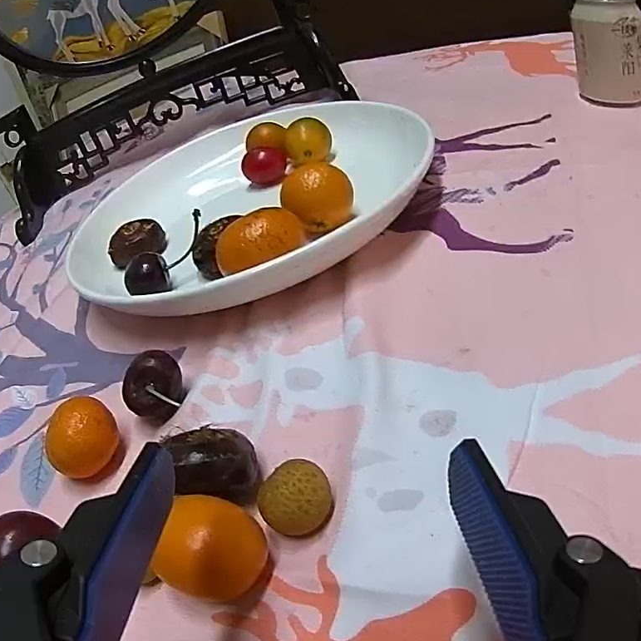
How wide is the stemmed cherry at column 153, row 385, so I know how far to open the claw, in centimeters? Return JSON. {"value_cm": 2.9}
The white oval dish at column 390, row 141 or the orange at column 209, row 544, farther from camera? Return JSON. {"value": "white oval dish"}
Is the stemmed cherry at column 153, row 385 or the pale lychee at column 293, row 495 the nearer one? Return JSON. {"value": "pale lychee"}
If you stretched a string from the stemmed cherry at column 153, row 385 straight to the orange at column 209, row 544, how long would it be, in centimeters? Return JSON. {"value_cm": 9.3}
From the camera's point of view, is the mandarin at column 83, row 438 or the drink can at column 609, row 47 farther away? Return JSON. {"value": "drink can"}
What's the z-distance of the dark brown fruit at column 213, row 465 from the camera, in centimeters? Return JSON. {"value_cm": 16.4}
